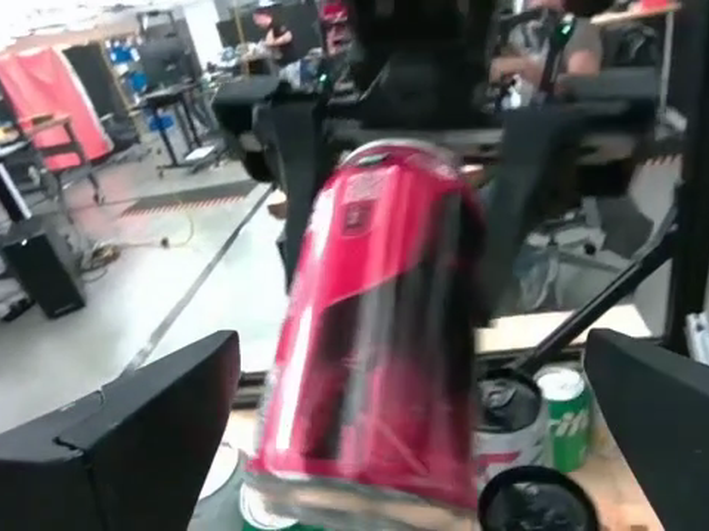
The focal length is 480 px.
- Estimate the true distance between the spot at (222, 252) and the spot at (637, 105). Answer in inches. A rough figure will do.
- 145 in.
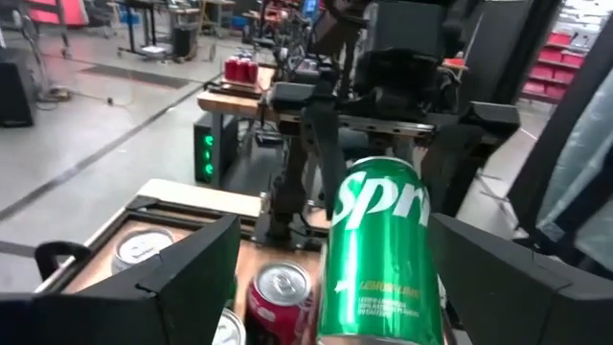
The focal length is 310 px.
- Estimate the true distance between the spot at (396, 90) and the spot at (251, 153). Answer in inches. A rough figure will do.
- 103 in.
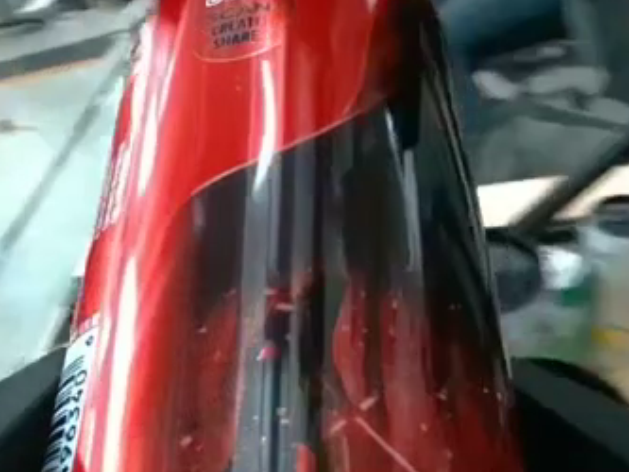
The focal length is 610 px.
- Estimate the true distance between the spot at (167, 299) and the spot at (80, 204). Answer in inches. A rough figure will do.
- 117 in.
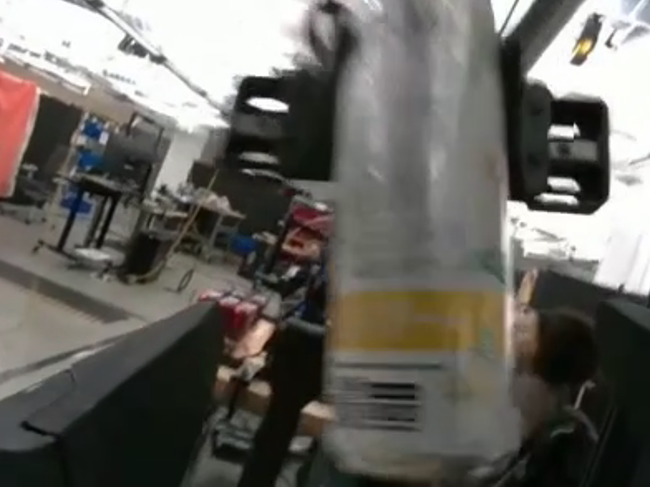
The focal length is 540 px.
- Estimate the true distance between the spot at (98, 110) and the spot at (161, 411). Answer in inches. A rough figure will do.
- 248 in.
